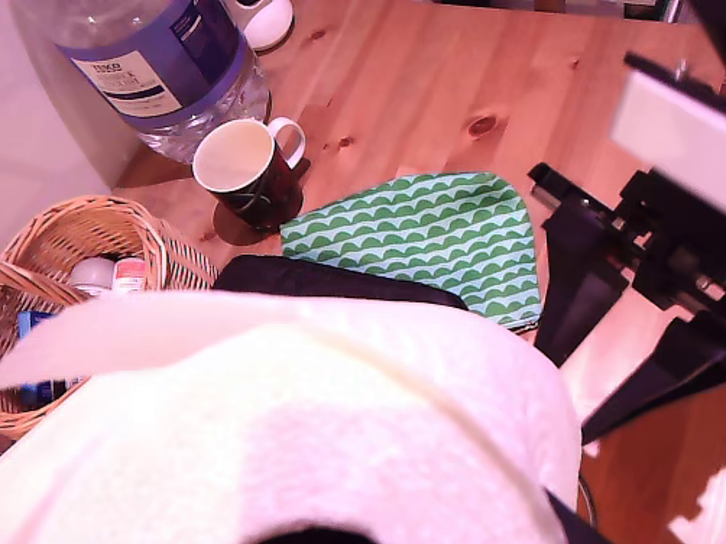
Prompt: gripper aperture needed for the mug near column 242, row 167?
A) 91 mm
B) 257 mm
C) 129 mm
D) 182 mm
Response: A)

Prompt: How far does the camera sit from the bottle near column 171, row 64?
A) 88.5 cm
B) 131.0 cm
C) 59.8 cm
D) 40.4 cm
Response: C)

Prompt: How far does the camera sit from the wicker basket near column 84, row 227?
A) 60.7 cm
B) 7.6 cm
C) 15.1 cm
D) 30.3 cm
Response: A)

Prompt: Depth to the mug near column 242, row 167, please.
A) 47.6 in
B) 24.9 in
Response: B)

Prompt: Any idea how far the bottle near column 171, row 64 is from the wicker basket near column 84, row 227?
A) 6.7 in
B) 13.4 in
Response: A)

